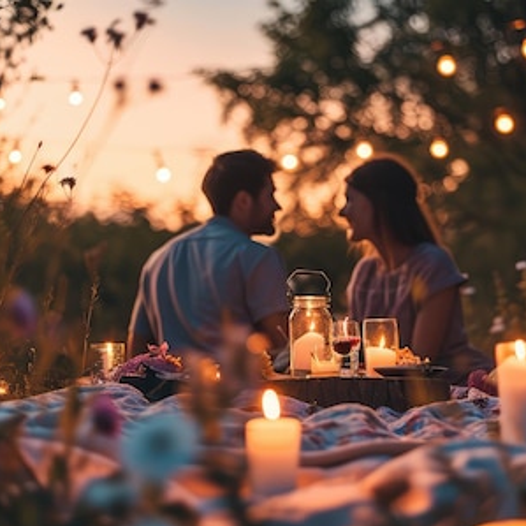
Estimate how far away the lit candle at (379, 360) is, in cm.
500.4
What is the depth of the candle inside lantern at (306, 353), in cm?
513.3
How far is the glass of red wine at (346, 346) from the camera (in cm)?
509.4
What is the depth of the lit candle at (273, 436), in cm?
242.4
